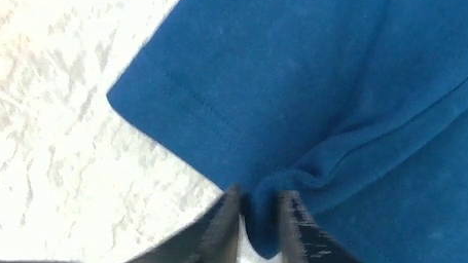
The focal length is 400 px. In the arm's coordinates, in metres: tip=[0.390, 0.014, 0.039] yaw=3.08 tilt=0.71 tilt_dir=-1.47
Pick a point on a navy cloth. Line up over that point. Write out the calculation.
Navy cloth: pixel (393, 62)
Where the gripper would land: (264, 192)
Error right in the image ~ 0.048 m
Error up in the image ~ 0.050 m
Image right, in the arm's axes = (cos(yaw), sin(yaw)) = (cos(3.08), sin(3.08)) = (-0.998, 0.062)
Image up, in the arm's axes = (-sin(yaw), cos(yaw)) = (-0.062, -0.998)
Move = error right * image right + error up * image up = 0.048 * (-0.998, 0.062) + 0.050 * (-0.062, -0.998) = (-0.051, -0.047) m
New position = tip + move = (0.390, 0.014) + (-0.051, -0.047) = (0.339, -0.033) m
Length of the move = sqrt((-0.051)**2 + (-0.047)**2) = 0.069 m
Lined up before the move (within 0.02 m)? 0.069 >= 0.02, so no
